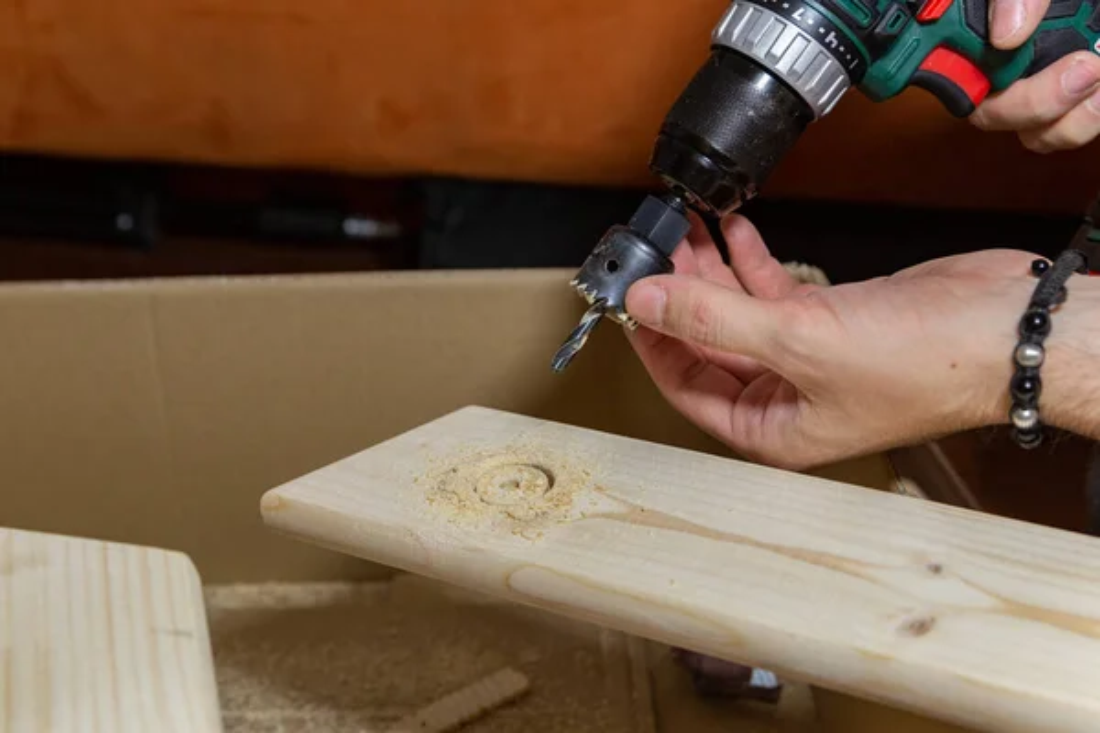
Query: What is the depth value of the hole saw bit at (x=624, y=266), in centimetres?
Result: I'd estimate 69.4 centimeters.
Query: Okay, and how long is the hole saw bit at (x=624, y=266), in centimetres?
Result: Estimated 8.9 centimeters.
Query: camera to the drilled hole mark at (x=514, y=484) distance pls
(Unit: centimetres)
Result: I'd say 64.2 centimeters.
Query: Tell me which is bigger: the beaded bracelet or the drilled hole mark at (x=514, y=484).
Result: In real life, the beaded bracelet.
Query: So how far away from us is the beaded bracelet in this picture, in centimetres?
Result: Roughly 64.0 centimeters.
